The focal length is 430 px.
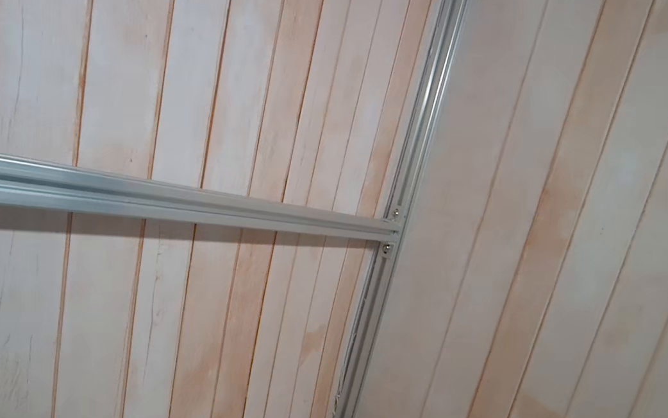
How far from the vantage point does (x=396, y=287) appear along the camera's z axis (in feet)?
2.616

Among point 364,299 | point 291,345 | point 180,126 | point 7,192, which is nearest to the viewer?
point 7,192

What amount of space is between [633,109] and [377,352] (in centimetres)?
50.8

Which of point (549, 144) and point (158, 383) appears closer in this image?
point (158, 383)

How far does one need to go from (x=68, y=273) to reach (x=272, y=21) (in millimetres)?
336

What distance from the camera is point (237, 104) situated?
48.9 centimetres

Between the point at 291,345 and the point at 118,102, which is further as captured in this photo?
the point at 291,345

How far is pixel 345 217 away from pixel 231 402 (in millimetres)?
294

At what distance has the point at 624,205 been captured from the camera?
65.5cm

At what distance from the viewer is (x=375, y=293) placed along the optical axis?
0.793 m

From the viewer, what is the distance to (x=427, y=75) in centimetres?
77.9

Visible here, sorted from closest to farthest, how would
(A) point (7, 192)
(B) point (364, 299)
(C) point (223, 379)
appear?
(A) point (7, 192) → (C) point (223, 379) → (B) point (364, 299)

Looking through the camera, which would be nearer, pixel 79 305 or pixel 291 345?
pixel 79 305

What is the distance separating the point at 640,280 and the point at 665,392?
0.139 m

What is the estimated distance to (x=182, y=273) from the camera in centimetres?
46.2

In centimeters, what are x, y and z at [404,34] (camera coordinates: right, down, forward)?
(10.1, -24.3, 72.5)

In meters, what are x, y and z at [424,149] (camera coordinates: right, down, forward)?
(0.148, -0.088, 0.785)

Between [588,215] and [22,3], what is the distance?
0.704 m

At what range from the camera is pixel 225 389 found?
0.548 metres

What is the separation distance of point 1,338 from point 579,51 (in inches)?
31.07

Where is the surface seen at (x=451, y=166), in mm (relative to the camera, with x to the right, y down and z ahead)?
(190, -60, 774)

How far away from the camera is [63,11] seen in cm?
33.1

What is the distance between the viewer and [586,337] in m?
0.653
